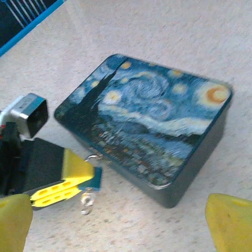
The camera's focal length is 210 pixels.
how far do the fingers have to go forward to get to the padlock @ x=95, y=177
11.0 centimetres
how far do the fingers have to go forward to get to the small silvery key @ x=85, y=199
12.5 centimetres
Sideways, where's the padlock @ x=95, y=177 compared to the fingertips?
left: 2.3 centimetres
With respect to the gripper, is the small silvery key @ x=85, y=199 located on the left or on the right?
left
